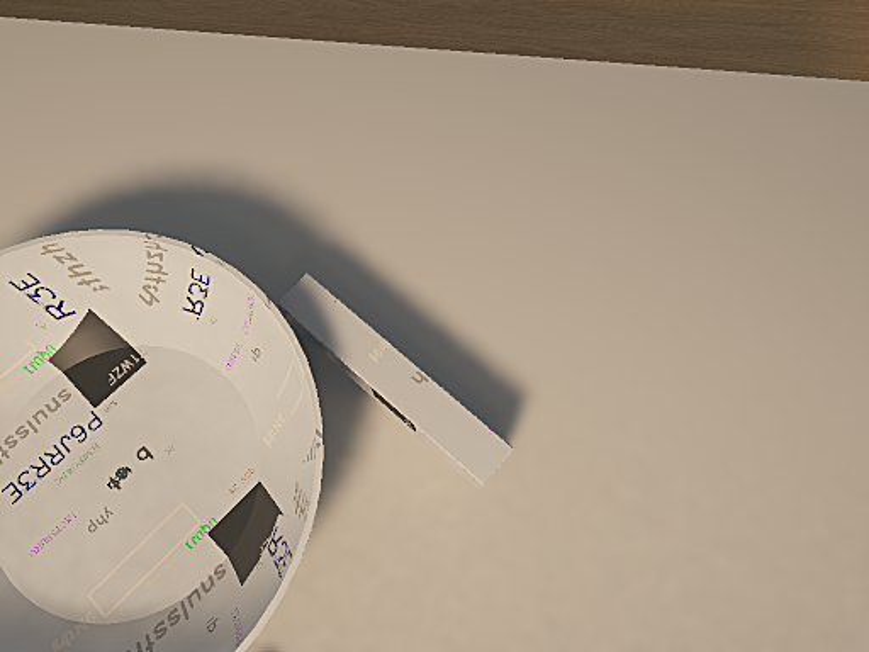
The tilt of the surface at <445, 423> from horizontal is 0°.
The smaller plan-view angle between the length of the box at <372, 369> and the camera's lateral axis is 41°.
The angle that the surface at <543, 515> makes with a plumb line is 90°.
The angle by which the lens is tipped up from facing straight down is 19°.
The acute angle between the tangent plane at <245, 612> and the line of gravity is 34°.
